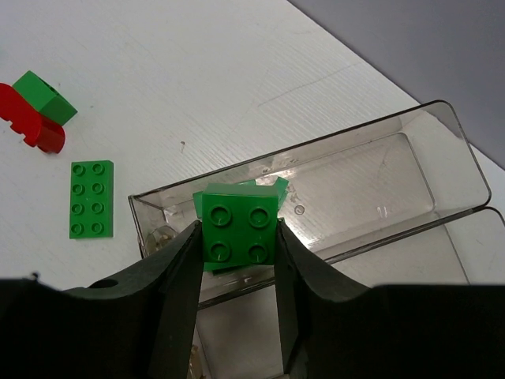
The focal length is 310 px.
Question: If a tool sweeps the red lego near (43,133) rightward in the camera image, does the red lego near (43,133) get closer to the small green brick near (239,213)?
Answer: Yes

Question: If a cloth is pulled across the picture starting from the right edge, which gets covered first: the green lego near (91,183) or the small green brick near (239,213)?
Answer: The small green brick

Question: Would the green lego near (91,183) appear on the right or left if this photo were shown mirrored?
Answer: Right

